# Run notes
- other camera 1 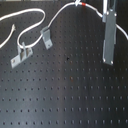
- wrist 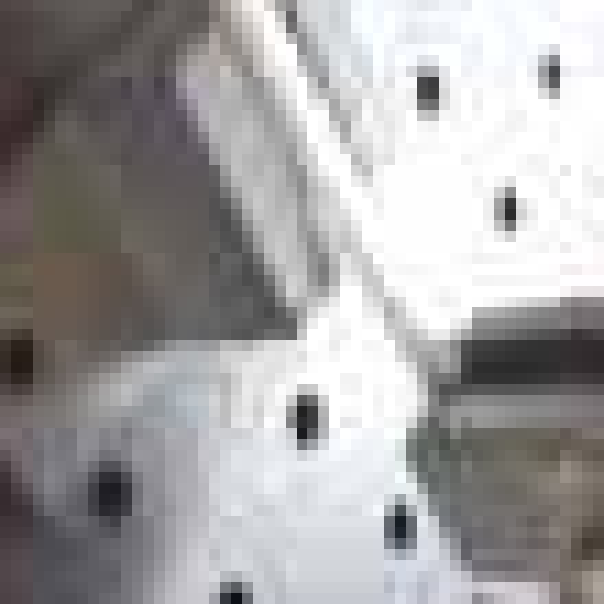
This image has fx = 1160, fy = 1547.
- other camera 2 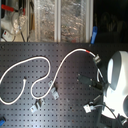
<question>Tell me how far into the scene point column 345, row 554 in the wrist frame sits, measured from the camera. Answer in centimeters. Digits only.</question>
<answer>18.2</answer>
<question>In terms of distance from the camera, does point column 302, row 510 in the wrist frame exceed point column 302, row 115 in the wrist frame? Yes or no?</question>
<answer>Yes.</answer>
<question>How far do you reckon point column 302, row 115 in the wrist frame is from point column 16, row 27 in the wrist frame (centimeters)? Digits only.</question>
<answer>4.3</answer>
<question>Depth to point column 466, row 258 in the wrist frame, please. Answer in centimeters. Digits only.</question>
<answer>20.2</answer>
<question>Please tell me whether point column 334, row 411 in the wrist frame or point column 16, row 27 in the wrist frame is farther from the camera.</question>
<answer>point column 334, row 411 in the wrist frame</answer>
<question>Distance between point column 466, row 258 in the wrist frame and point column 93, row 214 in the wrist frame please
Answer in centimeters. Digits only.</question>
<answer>7.6</answer>
